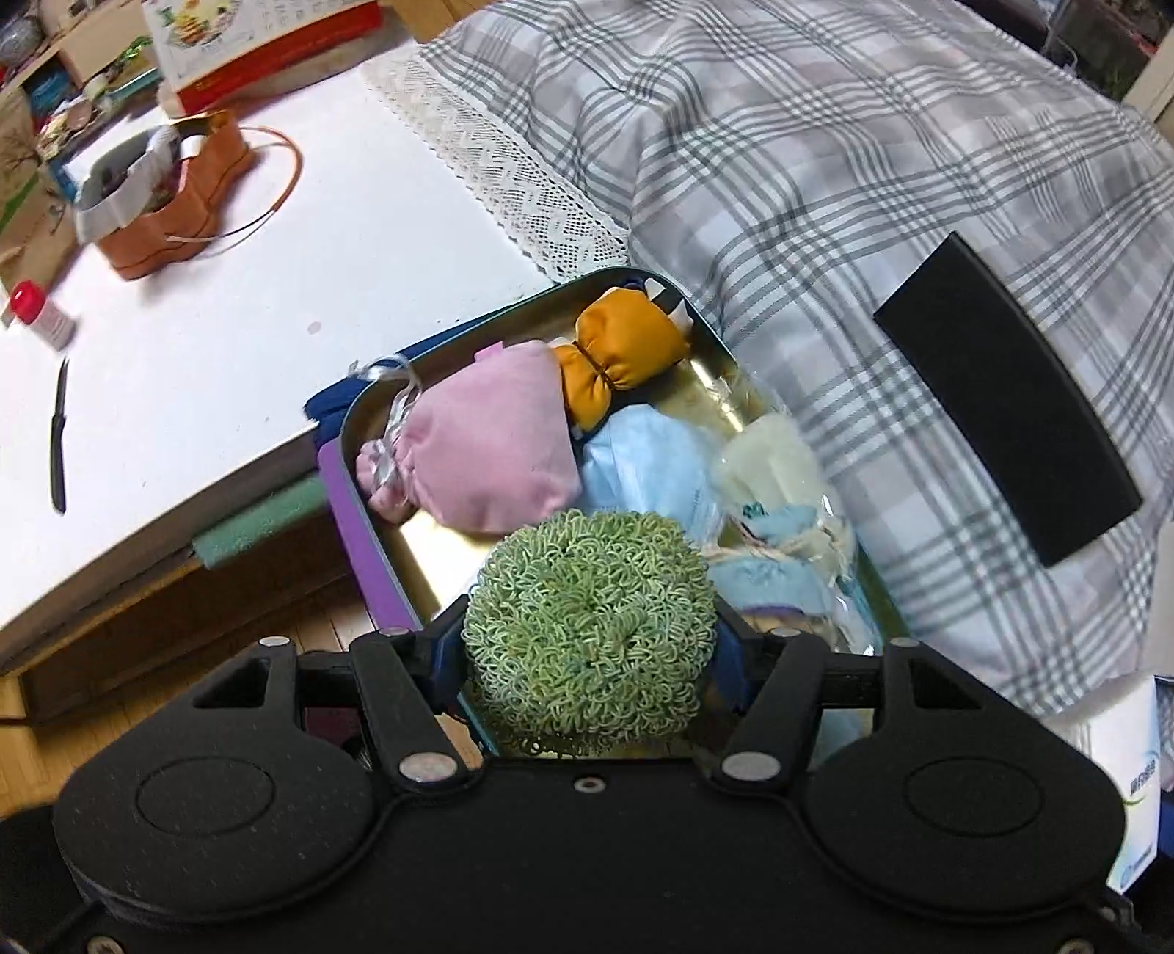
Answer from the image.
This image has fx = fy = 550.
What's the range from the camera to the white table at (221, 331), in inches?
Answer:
12.7 in
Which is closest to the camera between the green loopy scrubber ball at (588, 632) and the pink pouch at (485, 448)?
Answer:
the green loopy scrubber ball
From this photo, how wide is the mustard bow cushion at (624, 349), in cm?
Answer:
6.3 cm
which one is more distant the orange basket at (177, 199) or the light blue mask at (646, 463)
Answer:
the orange basket
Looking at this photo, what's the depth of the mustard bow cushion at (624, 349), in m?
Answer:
0.255 m
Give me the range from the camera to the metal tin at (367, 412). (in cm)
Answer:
26.0 cm
